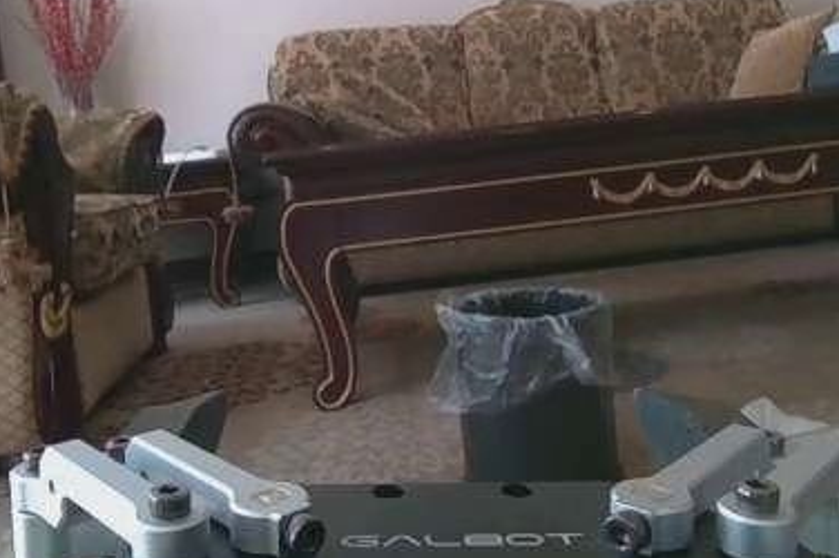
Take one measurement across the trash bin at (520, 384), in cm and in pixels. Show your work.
Actual size ≈ 24.7 cm
Opposite edges: (431, 387), (612, 382)
Size in the image = sqrt((612 - 431)^2 + (387 - 382)^2) = 181 px
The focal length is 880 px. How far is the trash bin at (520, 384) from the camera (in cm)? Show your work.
Depth = focal length * actual size / size in the image = 880 * 24.7 / 181 = 120.1 cm
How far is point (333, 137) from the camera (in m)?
2.859
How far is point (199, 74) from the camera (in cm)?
374.4
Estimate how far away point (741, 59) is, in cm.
341.4
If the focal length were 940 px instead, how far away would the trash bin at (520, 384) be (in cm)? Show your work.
Depth = focal length * actual size / size in the image = 940 * 24.7 / 181 = 128.3 cm
